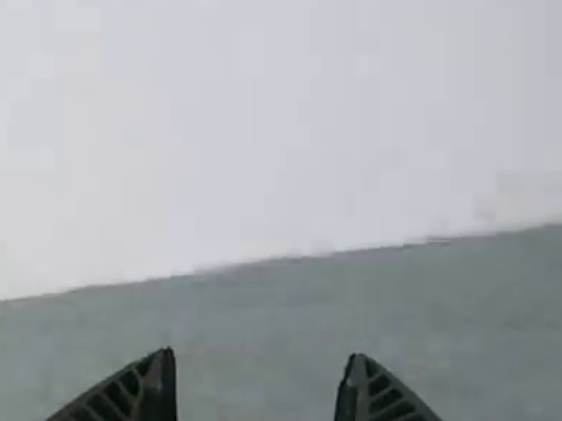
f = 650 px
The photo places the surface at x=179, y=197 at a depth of 51.9 cm.
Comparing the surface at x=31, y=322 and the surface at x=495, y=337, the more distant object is the surface at x=31, y=322.
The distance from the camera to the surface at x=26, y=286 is 59.3 cm.
